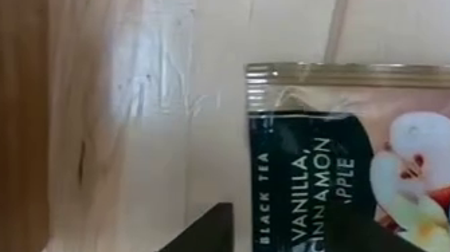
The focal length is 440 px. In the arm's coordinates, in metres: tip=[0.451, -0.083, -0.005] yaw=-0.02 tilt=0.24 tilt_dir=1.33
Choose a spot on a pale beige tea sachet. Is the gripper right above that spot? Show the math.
Pale beige tea sachet: pixel (417, 182)
Where the gripper would land: (281, 223)
Gap right in the image ≈ 0.031 m
Gap up in the image ≈ 0.011 m
Image right, in the arm's axes = (cos(yaw), sin(yaw)) = (cos(-0.02), sin(-0.02)) = (1.000, -0.020)
Image up, in the arm's axes = (-sin(yaw), cos(yaw)) = (0.020, 1.000)
Move = gap right × image right + gap up × image up = 0.031 × (1.000, -0.020) + 0.011 × (0.020, 1.000) = (0.031, 0.010) m
New position = tip + move = (0.451, -0.083) + (0.031, 0.010) = (0.482, -0.073) m
Length of the move = √(0.031² + 0.010²) = 0.033 m
Lined up (within 0.02 m)? 0.033 ≥ 0.02, so no
